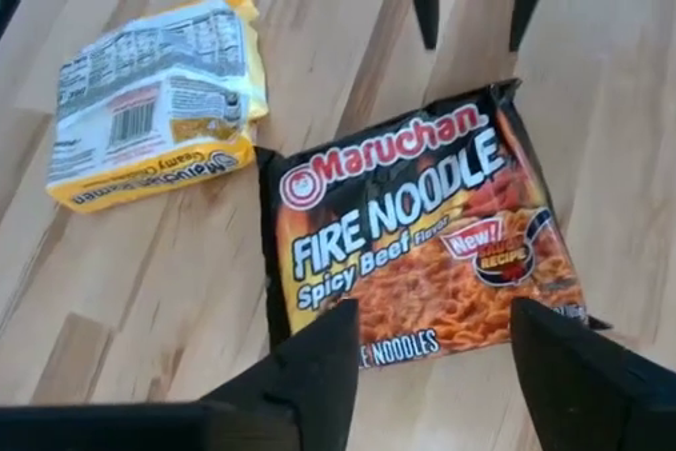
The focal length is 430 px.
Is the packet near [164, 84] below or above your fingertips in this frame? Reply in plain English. In the frame, the packet near [164, 84] is above the fingertips.
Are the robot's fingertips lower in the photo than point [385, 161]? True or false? True.
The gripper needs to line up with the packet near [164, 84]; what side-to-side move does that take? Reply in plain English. Centering the tool tip on the packet near [164, 84] calls for a sideways translation of 5.6 inches to the left.
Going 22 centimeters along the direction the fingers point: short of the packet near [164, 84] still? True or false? False.
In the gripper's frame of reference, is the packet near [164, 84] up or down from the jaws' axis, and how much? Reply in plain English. The up/down move of the end effector in its own frame that lines it up with the packet near [164, 84] is 2.1 inches up.
